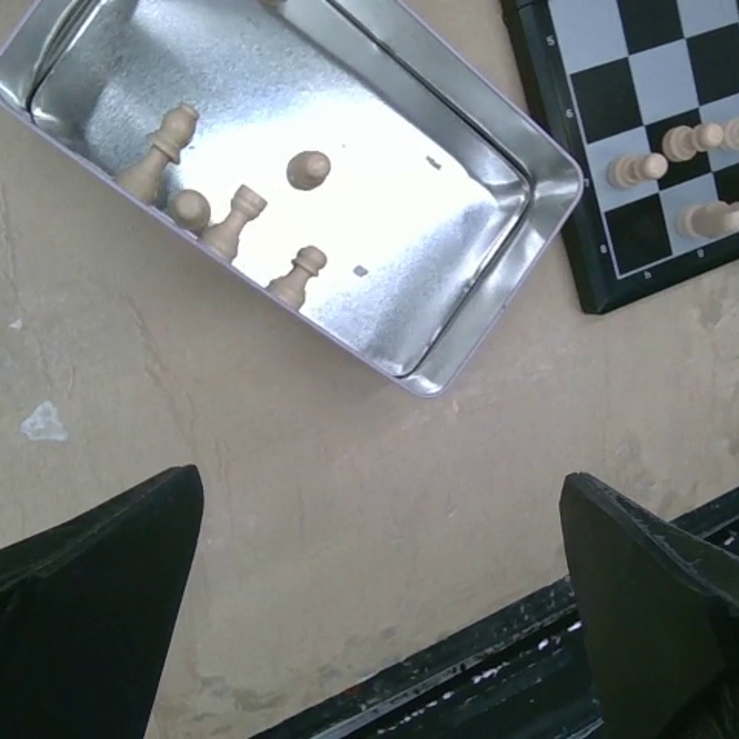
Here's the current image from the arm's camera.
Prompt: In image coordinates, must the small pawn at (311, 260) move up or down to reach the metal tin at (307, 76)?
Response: Up.

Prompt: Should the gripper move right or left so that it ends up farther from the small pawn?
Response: Right.

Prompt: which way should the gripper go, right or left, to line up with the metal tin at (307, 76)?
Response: Left.

